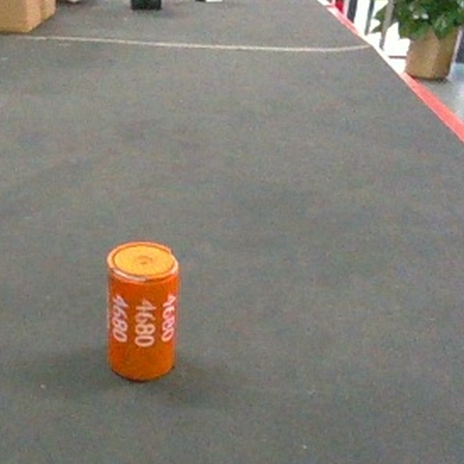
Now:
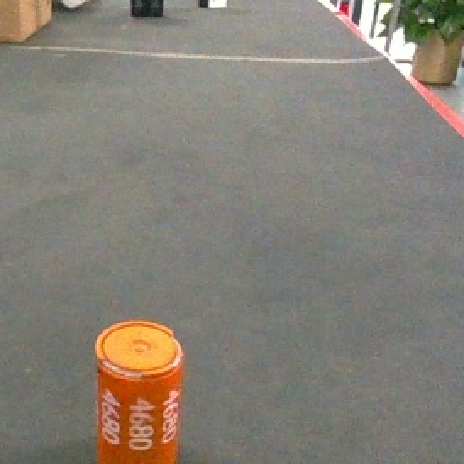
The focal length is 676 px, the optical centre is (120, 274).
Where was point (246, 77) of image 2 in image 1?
[239, 63]
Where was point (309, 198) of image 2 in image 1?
[293, 167]
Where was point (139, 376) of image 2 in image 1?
[144, 280]
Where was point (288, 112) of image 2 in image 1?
[278, 94]
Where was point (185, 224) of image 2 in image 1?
[182, 187]
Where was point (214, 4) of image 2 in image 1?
out of view
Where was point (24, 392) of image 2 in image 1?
[45, 313]
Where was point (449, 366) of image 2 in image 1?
[408, 296]
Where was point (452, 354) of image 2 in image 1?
[411, 287]
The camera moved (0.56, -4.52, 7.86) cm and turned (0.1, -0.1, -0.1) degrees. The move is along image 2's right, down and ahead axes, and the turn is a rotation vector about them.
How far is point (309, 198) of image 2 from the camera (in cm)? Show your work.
Match in image 1: (293, 167)
Lens distortion: small
Corrected for the turn = (293, 167) rotated by (-0.1, 0.1, 0.1) degrees = (294, 168)
Disparity in y = 168 - 198 = -30 px
Pixels from centre = 168 - 274 = -106 px
Depth = (focal length × move down - pixels from centre × move ahead) / disparity = (676 × (-4.52) - (-106) × 7.86) / (-30) = (-3055.52 - (-833.16)) / (-30) = -2222.36 / (-30) = 74.1 cm
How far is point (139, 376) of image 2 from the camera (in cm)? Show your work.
Match in image 1: (144, 280)
Lens distortion: small
Corrected for the turn = (144, 280) rotated by (-0.1, 0.1, 0.1) degrees = (145, 281)
Disparity in y = 281 - 376 = -95 px
Pixels from centre = 281 - 274 = 7 px
Depth = (focal length × move down - pixels from centre × move ahead) / disparity = (676 × (-4.52) - 7 × 7.86) / (-95) = (-3055.52 - 55.02) / (-95) = -3110.54 / (-95) = 32.7 cm
